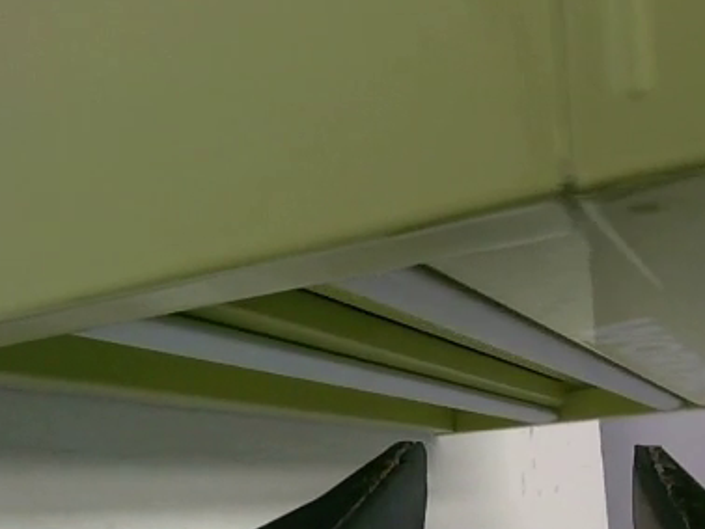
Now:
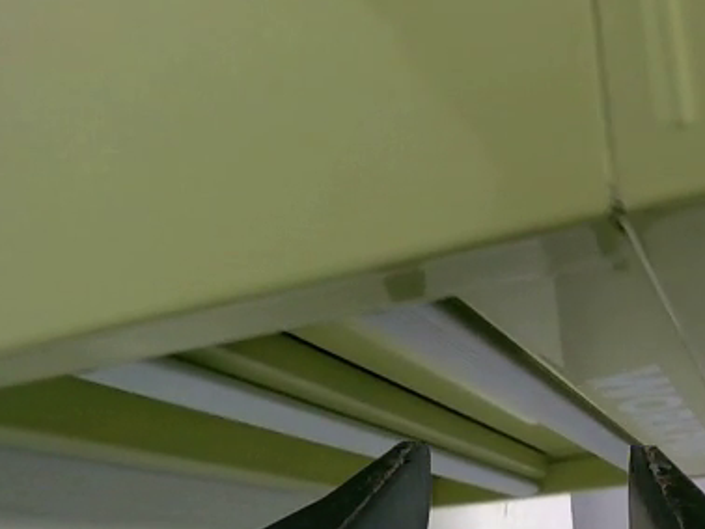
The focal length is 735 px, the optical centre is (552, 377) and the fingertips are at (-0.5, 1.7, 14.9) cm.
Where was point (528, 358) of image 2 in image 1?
[516, 313]
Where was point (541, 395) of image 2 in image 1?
[541, 341]
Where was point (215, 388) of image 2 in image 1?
[222, 341]
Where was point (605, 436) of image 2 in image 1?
[612, 374]
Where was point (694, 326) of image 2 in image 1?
[677, 285]
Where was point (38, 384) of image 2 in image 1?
[40, 341]
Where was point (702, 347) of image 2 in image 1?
[690, 302]
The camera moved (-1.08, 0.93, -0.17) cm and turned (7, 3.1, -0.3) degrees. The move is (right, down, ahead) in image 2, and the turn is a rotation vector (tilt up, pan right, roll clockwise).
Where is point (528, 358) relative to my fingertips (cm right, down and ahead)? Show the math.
In image 1: (516, 313)
Lens distortion: small
Without the rotation = (516, 313) rotated by (-7, -3.1, 0.3) degrees = (476, 403)
Shift in x = 476 - 528 = -52 px
Pixels from centre = 476 - 552 = -76 px
Depth = (focal length × move right - pixels from centre × move ahead) / shift = (735 × (-1.08) - (-76) × (-0.17)) / (-52) = (-793.8 - 12.92) / (-52) = -806.72 / (-52) = 15.5 cm
Right of the camera = (x - centre x) × depth / focal length = (528 - 552) × 15.5 / 735 = -0.5 cm
Down from the camera = (y - centre y) × depth / focal length = (358 - 377) × 15.5 / 735 = -0.4 cm
From the fingertips = (right, down, depth) - fingertips = (-0.5, -0.4, 15.5) - (-0.5, 1.7, 14.9) = (0.0, -2.1, 0.6) cm
Between the fingers? no
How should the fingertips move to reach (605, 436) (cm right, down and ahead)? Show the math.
In image 1: (612, 374)
Lens distortion: small
Without the rotation = (612, 374) rotated by (-7, -3.1, 0.3) degrees = (572, 464)
Shift in x = 572 - 605 = -33 px
Pixels from centre = 572 - 552 = 20 px
Depth = (focal length × move right - pixels from centre × move ahead) / shift = (735 × (-1.08) - 20 × (-0.17)) / (-33) = (-793.8 - (-3.4)) / (-33) = -790.4 / (-33) = 24.0 cm
Right of the camera = (x - centre x) × depth / focal length = (605 - 552) × 24.0 / 735 = 1.7 cm
Down from the camera = (y - centre y) × depth / focal length = (436 - 377) × 24.0 / 735 = 1.9 cm
From the fingertips = (right, down, depth) - fingertips = (1.7, 1.9, 24.0) - (-0.5, 1.7, 14.9) = (2.2, 0.2, 9.1) cm
Between the fingers? no
